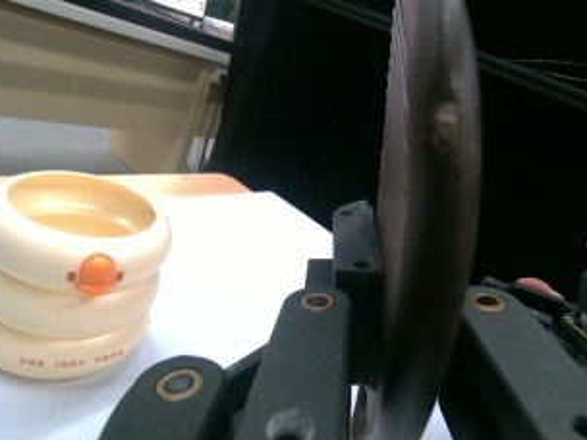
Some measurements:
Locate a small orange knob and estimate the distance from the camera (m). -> (97,273), 0.21 m
